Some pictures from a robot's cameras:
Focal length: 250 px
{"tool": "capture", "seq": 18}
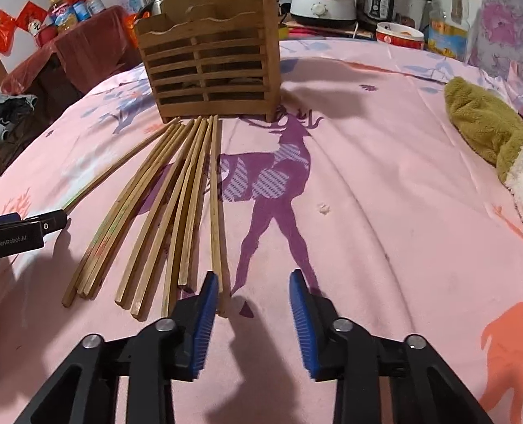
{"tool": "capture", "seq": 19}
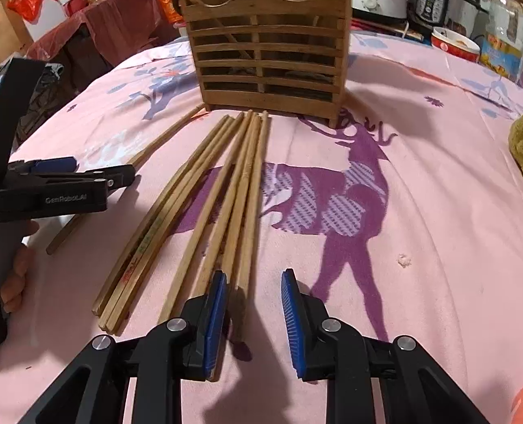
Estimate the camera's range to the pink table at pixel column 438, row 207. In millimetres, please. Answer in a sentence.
The pink table at pixel column 438, row 207 sits 142 mm from the camera.

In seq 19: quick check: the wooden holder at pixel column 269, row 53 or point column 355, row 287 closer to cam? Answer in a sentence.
The wooden holder at pixel column 269, row 53 and point column 355, row 287 differ in depth, and the closer of them is point column 355, row 287.

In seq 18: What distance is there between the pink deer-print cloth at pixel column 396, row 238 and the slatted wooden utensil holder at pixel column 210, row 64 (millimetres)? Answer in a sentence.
Measured point to point, the pink deer-print cloth at pixel column 396, row 238 and the slatted wooden utensil holder at pixel column 210, row 64 are 229 mm apart.

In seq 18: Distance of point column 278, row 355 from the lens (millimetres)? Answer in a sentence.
Relative to the camera, point column 278, row 355 sits at a depth of 110 mm.

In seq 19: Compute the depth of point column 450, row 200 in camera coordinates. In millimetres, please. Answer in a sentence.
The estimated depth of point column 450, row 200 from the camera is 145 mm.

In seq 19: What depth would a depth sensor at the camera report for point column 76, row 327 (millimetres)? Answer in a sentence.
Along the camera's viewing axis, point column 76, row 327 is 117 mm out.

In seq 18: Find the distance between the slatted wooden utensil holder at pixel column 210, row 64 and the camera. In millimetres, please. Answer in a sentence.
The depth at the slatted wooden utensil holder at pixel column 210, row 64 is 218 mm.

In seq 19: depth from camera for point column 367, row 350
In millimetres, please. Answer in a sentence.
Along the camera's viewing axis, point column 367, row 350 is 64 mm out.

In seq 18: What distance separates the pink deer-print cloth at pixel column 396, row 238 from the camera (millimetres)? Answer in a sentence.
The distance from the camera to the pink deer-print cloth at pixel column 396, row 238 is 142 mm.

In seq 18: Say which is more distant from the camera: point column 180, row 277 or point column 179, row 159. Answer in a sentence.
When point column 180, row 277 and point column 179, row 159 are compared by camera distance, the farther is point column 179, row 159.

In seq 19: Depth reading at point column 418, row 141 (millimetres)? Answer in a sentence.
Looking through the camera, point column 418, row 141 is about 184 mm away.

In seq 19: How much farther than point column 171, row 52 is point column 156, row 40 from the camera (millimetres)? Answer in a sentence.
Taking point column 171, row 52 as the reference, point column 156, row 40 is farther away by 1119 mm.

